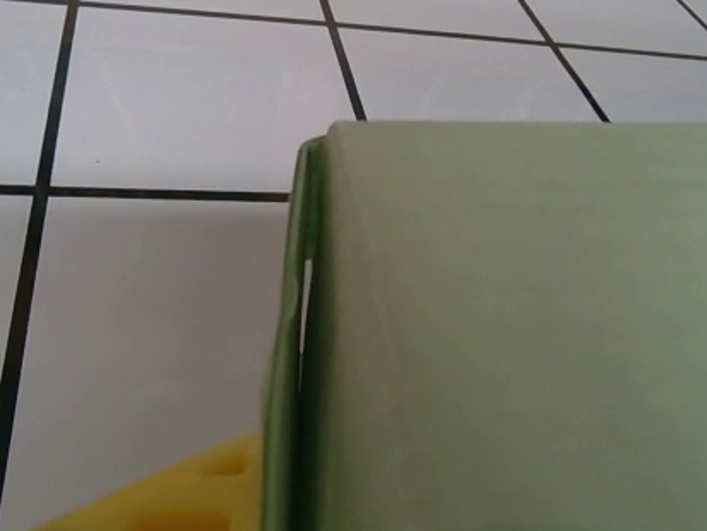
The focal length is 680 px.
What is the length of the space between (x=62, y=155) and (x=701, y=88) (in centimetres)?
26.4

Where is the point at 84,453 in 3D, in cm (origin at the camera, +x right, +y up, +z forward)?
(-5.5, -3.8, 13.5)

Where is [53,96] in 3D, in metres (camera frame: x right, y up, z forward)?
(-0.094, 0.053, 0.202)

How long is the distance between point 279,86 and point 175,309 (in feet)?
0.34

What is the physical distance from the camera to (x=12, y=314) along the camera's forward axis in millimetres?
151

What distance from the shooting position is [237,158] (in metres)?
0.20

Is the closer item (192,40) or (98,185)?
(98,185)

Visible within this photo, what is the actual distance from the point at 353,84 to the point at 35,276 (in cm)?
13.3

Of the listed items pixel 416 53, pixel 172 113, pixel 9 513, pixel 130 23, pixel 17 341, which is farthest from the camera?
pixel 416 53

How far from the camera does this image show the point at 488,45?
28.4 centimetres

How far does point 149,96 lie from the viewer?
0.21m

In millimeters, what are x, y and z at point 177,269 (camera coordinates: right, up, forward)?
(-45, -1, 171)

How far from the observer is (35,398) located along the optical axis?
0.14 metres

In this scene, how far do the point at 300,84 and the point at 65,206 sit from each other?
97 millimetres

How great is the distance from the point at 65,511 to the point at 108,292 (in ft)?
0.17

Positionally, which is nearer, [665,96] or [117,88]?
[117,88]

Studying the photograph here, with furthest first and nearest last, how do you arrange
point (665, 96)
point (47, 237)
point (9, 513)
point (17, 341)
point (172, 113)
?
point (665, 96)
point (172, 113)
point (47, 237)
point (17, 341)
point (9, 513)

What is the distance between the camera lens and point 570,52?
29.6cm

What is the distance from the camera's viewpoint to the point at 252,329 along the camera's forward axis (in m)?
0.16

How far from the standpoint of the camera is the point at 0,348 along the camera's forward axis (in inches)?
5.71

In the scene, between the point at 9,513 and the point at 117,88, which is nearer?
the point at 9,513

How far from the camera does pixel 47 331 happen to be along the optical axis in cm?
15.0
